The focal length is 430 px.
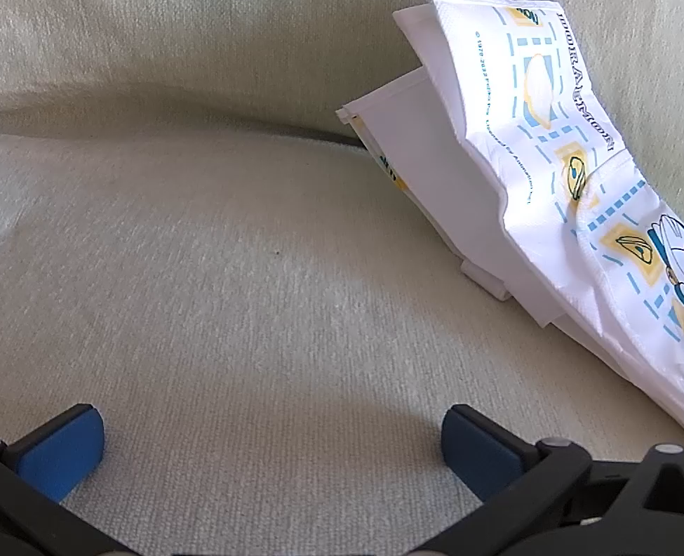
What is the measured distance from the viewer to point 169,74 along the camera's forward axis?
0.25 meters

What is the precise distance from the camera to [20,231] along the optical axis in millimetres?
163

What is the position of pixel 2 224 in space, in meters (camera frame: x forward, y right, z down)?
(0.164, -0.166, -0.030)

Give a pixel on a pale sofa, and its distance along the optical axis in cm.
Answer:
(203, 288), 16.3 cm

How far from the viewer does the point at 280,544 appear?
100 mm

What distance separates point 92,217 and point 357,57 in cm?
18.9

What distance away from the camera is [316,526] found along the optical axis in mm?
106

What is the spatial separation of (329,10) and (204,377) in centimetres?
22.9

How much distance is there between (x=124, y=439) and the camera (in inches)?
4.42

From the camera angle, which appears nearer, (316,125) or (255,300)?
(255,300)

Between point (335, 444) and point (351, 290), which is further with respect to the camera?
point (351, 290)

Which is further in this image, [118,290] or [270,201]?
[270,201]

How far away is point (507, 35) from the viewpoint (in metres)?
0.18

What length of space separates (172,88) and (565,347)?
277 millimetres

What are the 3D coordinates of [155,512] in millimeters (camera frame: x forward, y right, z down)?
(98, -49, 64)

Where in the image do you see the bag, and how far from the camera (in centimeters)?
[589, 197], 20.6 centimeters

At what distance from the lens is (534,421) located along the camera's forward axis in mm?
147

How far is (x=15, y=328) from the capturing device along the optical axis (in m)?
0.13

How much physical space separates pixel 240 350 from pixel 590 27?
12.12 inches
